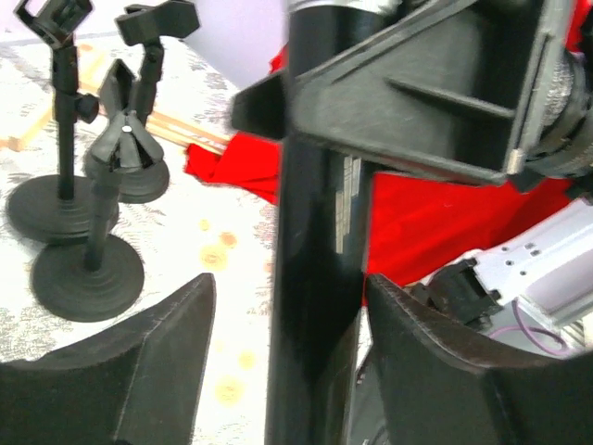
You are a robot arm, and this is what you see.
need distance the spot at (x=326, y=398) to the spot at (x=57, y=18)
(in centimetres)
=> 35.5 cm.
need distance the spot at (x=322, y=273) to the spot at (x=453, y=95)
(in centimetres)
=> 7.1 cm.
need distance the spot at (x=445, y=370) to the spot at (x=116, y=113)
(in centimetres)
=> 27.9 cm.
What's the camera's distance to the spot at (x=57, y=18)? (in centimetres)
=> 32.1 cm.
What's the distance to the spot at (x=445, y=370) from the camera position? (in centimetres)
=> 6.9 cm.
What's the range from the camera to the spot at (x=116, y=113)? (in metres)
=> 0.279 m.
